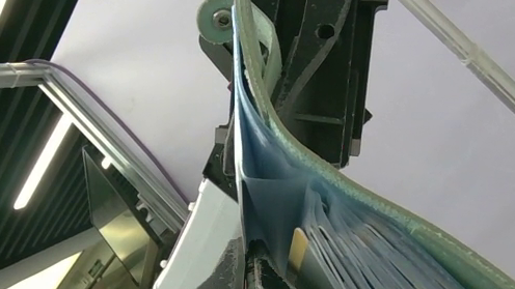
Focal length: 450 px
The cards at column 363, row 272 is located 42 mm from the end effector's fingertips.
